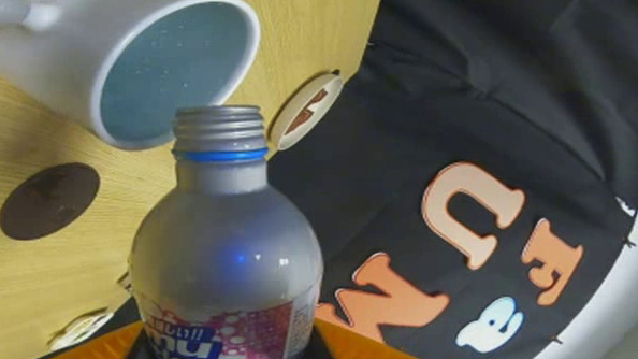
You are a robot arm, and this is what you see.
The estimated depth of the bottle @ (223, 271) from the camera is 9.1 cm.
The point at (236, 52) is at a depth of 15.4 cm.
Of the point at (173, 94) and the point at (244, 137), the camera is closer to the point at (244, 137).
Looking through the camera, the point at (406, 263) is about 80.3 cm away.
In this image, the depth of the point at (193, 340) is roughly 9.4 cm.
In camera coordinates, the point at (90, 32) has a depth of 7.9 cm.
